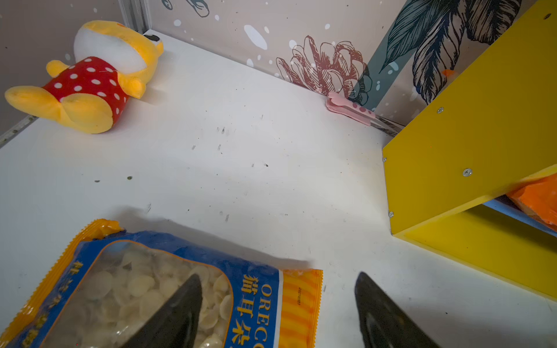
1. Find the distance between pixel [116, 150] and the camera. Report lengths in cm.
27.7 cm
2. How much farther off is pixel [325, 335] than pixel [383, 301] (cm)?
16.0 cm
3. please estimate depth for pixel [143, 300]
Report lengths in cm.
16.2 cm
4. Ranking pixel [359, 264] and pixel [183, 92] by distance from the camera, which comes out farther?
pixel [183, 92]
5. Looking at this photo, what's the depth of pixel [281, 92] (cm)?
46.2 cm
